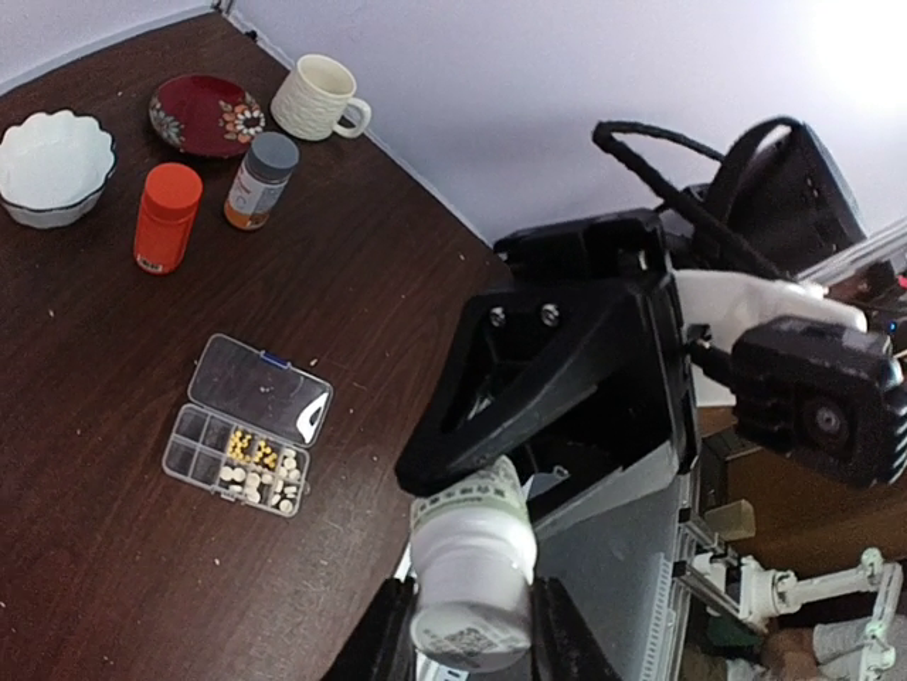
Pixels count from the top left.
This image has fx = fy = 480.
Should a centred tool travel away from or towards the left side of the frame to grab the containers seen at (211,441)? towards
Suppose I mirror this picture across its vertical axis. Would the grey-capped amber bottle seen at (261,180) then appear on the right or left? right
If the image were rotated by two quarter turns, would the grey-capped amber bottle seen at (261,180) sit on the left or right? right
